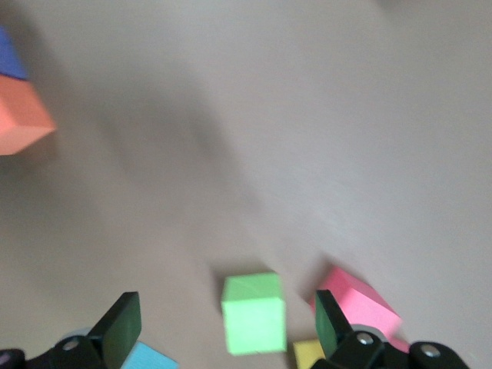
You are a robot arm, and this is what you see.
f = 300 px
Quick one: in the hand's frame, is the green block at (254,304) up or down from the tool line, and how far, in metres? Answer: The up/down offset of the green block at (254,304) from the tool axis, in the tool frame, is 0.076 m down.
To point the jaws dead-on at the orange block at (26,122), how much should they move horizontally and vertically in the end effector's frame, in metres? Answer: It's 0.209 m left and 0.107 m up in the gripper's frame.
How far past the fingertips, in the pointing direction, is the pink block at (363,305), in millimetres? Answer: That'd be 127 mm.
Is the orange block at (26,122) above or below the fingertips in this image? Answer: The orange block at (26,122) appears above the fingertips in the image.
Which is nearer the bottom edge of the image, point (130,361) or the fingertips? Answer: Point (130,361) is nearer the bottom of the image than the fingertips.
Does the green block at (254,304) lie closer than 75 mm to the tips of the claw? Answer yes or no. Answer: No.
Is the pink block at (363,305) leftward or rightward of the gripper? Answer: I'm going with right.
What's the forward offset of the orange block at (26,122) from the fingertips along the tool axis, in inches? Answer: About 5.8 in, forward only.
